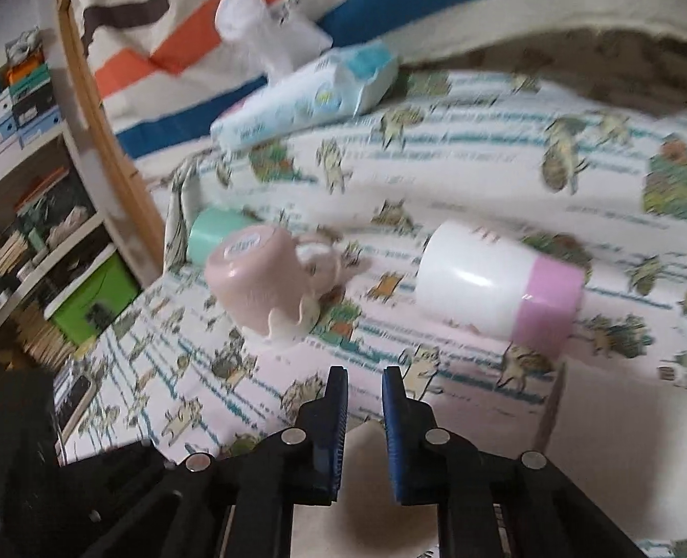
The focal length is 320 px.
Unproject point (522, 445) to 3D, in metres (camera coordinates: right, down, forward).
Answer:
(0.106, 0.099, 0.146)

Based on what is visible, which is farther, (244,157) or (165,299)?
(165,299)

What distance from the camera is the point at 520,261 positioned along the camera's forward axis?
0.569 feet

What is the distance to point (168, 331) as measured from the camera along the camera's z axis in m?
0.363

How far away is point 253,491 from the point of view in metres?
0.056

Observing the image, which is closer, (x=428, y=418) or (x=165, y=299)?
(x=428, y=418)

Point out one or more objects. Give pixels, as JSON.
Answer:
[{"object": "wooden shelf", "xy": [59, 253]}, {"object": "white mug", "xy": [645, 455]}, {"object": "beige cup", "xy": [364, 501]}]

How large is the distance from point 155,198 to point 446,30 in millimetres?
638

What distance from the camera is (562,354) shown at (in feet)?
0.594

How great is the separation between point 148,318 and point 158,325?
0.156 ft

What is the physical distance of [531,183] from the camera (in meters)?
0.186

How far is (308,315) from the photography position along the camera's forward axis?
280 mm

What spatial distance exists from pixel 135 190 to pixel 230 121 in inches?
44.32

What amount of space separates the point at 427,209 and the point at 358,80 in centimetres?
12.8

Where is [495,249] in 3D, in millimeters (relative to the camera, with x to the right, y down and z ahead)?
(97, -20, 184)

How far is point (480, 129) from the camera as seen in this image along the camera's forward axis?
0.193m

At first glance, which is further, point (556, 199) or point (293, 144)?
point (293, 144)

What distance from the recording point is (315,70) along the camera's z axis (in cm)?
23.5
